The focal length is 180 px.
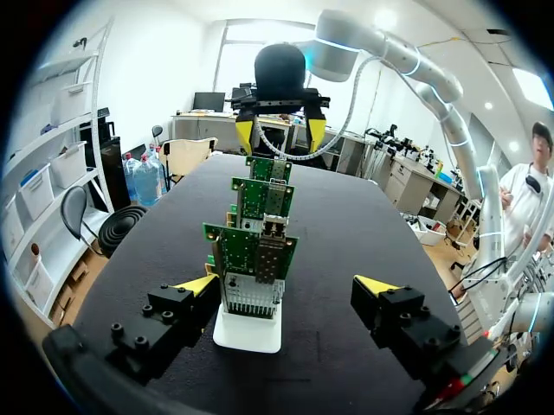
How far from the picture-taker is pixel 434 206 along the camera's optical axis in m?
1.75

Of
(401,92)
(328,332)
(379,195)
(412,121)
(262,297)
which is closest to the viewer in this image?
(262,297)

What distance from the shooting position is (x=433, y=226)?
68.24 inches

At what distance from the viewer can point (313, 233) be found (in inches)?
14.56

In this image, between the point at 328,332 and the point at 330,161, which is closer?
the point at 328,332

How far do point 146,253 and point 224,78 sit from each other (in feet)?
10.93

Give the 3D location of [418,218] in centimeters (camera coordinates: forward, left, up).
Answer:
(175.1, -158.6, -8.2)

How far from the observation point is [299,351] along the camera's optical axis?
0.559 feet

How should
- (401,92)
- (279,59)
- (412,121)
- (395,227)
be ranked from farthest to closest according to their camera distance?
1. (412,121)
2. (401,92)
3. (395,227)
4. (279,59)

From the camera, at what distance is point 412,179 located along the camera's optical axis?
1.57m

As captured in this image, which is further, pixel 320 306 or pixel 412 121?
pixel 412 121

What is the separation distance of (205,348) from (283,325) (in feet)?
0.34

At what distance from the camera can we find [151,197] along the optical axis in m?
1.42

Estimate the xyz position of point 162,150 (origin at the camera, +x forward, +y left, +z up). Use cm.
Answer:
(109.8, 93.7, 46.9)

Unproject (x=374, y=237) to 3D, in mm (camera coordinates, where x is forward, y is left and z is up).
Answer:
(393, -211, -61)

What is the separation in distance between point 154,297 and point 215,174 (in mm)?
514

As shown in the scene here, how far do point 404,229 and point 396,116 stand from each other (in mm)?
2913

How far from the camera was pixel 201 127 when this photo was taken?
8.775 feet

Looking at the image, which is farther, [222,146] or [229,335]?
[222,146]

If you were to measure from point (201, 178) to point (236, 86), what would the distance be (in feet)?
9.59

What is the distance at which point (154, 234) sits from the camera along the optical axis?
27.3cm

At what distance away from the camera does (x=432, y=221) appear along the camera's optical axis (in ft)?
5.78

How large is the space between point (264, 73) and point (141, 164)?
170.8 centimetres
